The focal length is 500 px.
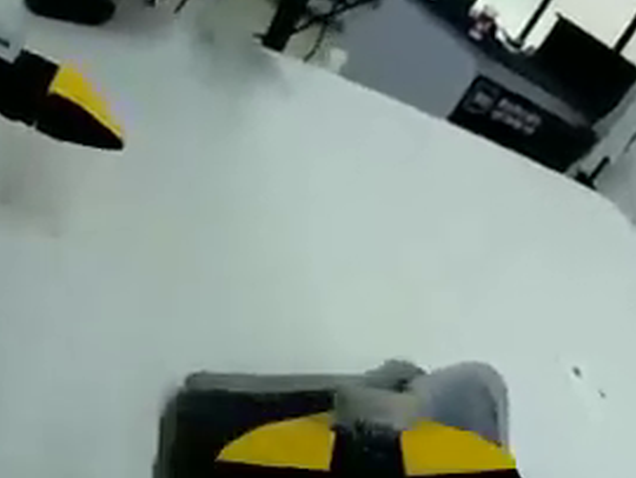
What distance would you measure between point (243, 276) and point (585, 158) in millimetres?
2543

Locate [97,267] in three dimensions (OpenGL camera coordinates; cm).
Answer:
(-11.7, -1.7, -24.9)

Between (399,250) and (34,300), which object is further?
(399,250)

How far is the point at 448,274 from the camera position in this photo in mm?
416

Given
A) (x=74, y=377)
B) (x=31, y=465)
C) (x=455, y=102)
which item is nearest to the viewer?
(x=31, y=465)

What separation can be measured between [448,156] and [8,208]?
1.788 feet

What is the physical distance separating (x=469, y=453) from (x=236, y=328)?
19.1 centimetres

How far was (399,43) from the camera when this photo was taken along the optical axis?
2680 millimetres

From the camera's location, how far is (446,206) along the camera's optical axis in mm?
516

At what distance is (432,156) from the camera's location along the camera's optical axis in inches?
24.28

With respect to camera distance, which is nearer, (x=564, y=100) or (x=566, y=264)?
(x=566, y=264)

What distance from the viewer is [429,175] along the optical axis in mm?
561

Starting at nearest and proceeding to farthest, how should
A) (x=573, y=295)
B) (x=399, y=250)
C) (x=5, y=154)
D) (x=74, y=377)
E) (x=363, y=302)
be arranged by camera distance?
(x=74, y=377) < (x=5, y=154) < (x=363, y=302) < (x=399, y=250) < (x=573, y=295)

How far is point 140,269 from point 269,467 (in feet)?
0.655

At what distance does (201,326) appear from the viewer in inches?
10.06

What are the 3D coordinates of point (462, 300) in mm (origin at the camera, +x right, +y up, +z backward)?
(117, -51, -394)

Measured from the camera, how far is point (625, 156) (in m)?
2.380

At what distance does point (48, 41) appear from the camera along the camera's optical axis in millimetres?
385

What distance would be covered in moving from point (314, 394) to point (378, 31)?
119.69 inches

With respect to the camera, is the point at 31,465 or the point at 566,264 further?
the point at 566,264

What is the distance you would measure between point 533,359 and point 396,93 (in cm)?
244.7

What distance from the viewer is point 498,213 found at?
57.8 centimetres

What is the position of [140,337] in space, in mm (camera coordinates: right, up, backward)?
(-87, -49, -231)
